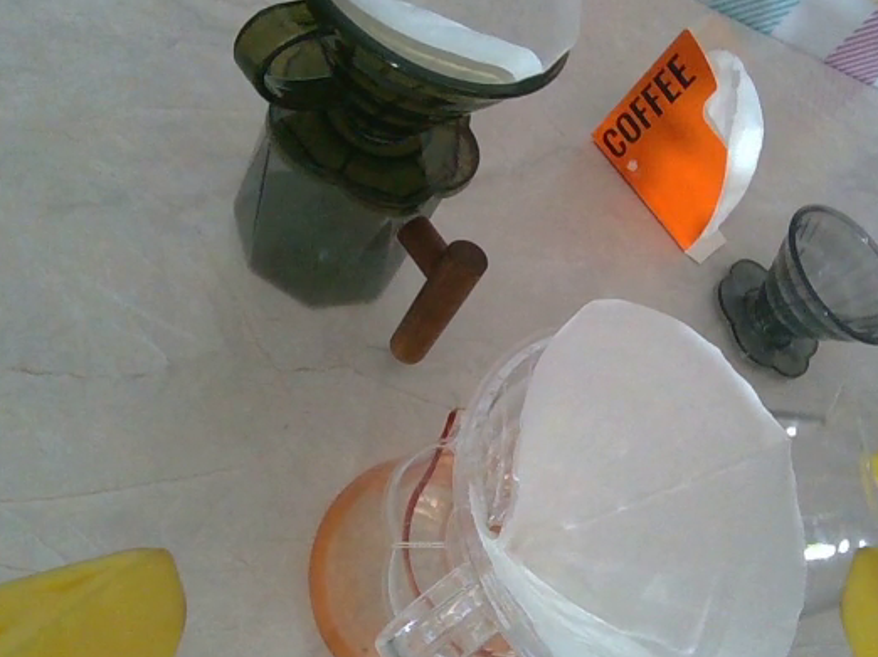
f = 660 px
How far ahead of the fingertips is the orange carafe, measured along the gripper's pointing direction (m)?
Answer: 0.152 m.
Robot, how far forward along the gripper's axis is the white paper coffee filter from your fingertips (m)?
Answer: 0.065 m.
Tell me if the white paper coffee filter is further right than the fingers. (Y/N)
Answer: Y.
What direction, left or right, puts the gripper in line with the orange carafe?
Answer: Left.
